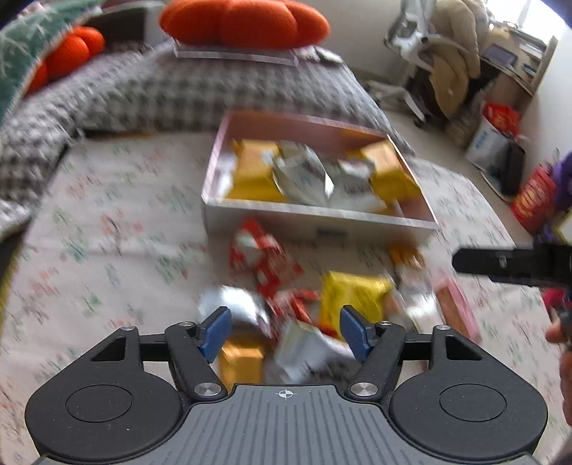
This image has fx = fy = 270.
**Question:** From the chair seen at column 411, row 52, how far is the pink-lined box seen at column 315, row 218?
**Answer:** About 158.3 cm.

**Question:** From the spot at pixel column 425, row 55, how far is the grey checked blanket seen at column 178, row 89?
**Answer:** About 158.5 cm.

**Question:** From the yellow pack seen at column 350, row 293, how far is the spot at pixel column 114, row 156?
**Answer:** About 34.0 cm.

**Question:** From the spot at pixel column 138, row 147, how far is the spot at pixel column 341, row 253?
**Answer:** About 30.7 cm.

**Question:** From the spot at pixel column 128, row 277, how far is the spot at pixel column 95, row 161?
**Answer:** About 20.0 cm.

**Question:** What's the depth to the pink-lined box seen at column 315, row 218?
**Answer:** About 24.4 cm.

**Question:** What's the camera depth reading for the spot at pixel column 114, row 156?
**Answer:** About 29.5 cm.

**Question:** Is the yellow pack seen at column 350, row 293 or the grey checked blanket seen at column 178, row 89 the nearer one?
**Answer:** The yellow pack.

